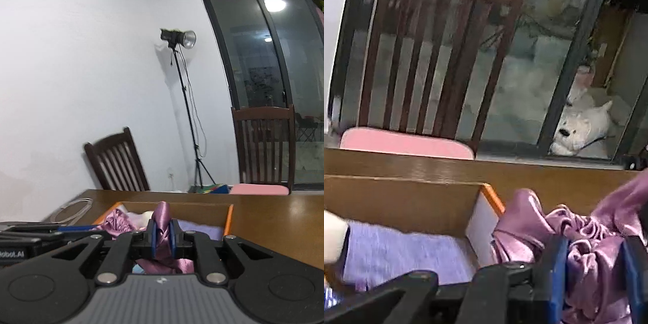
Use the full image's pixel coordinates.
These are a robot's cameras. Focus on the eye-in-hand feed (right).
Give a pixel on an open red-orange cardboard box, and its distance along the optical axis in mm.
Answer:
(324, 185), 394 mm

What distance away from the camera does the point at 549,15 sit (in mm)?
2088

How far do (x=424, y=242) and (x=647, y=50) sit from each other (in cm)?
236.2

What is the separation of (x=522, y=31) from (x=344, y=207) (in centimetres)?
186.3

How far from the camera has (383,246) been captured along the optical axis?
0.366 meters

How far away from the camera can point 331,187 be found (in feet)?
1.303

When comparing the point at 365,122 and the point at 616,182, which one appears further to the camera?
the point at 365,122

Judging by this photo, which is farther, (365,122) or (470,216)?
(365,122)

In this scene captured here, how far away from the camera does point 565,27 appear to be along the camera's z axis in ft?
6.994

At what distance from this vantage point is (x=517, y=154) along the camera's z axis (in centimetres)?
233.0

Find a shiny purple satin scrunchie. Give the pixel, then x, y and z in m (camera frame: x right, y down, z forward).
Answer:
(594,275), at (0.037, 0.040, 0.147)

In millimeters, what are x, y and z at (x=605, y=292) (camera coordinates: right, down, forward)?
(40, 47, 146)

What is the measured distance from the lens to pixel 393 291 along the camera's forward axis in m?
0.094

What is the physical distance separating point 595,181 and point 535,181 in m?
0.108

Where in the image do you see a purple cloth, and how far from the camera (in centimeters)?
(401, 257), 37.4 centimeters

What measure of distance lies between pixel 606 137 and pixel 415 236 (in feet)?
7.962

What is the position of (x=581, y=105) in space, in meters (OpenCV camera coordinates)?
(0.584, -0.351, 2.642)

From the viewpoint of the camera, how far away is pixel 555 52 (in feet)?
7.207

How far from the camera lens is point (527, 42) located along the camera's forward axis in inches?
84.61
